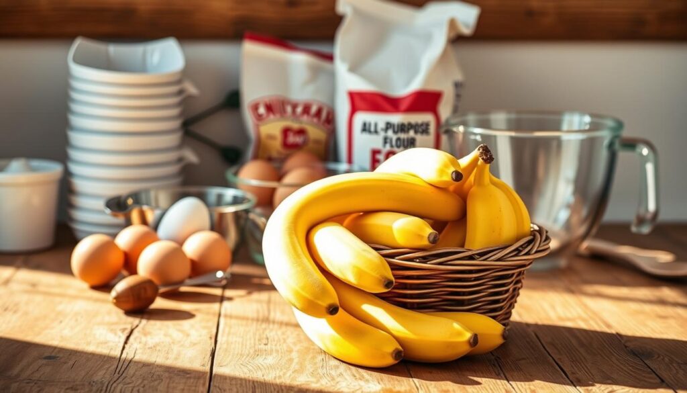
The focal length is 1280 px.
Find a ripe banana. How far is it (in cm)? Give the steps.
Location: (335, 203)
Edge pixels: (268, 269), (422, 180)
Span in pixels = sqrt((422 - 268)^2 + (269 - 180)^2) = 178 px
True span: about 16.4 cm
Distance = focal length * true span / span in pixels = 1280 * 16.4 / 178 = 117.9 cm
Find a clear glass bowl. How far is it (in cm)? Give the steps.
Location: (266, 211)
Edge pixels: (245, 226), (345, 163)
Span in pixels = sqrt((345 - 245)^2 + (226 - 163)^2) = 118 px
True span: about 14.0 cm
Distance = focal length * true span / span in pixels = 1280 * 14.0 / 118 = 151.9 cm
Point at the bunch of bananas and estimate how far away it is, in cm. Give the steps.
Location: (389, 219)
Edge pixels: (292, 303), (512, 190)
Span in pixels = sqrt((512 - 292)^2 + (303 - 190)^2) = 247 px
True span: about 22.9 cm
Distance = focal length * true span / span in pixels = 1280 * 22.9 / 247 = 118.7 cm
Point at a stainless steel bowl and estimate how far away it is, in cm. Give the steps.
Location: (166, 197)
Edge pixels: (105, 202), (251, 213)
Span in pixels = sqrt((251 - 105)^2 + (213 - 202)^2) = 146 px
True span: about 17.1 cm
Distance = focal length * true span / span in pixels = 1280 * 17.1 / 146 = 149.9 cm
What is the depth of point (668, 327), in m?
1.305
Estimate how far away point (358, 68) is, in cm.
160.3
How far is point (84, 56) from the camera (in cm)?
158.9
